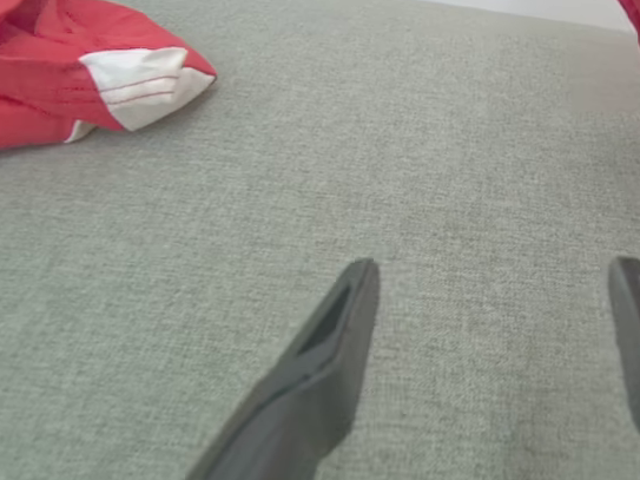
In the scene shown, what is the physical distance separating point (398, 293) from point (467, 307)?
0.074ft

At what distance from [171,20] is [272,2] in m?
0.060

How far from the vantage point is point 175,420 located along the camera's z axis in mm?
166

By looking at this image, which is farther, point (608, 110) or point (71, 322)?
point (608, 110)

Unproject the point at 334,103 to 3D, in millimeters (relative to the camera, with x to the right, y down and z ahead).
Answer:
(7, -61, 269)

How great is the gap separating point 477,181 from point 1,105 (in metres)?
0.175

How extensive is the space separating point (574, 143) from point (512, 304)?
3.94 inches

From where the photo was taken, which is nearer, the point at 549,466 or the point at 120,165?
the point at 549,466

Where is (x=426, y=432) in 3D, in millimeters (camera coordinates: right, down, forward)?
(28, 52, 153)

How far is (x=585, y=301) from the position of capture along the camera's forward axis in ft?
0.570

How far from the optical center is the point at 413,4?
0.380 meters

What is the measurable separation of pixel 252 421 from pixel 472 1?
57.3cm

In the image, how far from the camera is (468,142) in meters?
0.241

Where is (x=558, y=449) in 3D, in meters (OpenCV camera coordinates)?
(0.063, 0.057, 0.143)

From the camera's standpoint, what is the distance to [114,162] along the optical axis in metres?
0.245

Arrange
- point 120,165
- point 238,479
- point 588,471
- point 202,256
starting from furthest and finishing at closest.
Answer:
point 120,165
point 202,256
point 588,471
point 238,479

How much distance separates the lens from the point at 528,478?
14.0cm

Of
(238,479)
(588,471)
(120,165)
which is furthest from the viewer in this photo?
(120,165)

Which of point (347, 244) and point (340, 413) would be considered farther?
point (347, 244)

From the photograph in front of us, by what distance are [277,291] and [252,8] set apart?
0.234m

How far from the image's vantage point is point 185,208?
223 millimetres

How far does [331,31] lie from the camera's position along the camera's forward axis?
0.336m

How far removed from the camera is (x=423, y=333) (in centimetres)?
17.4
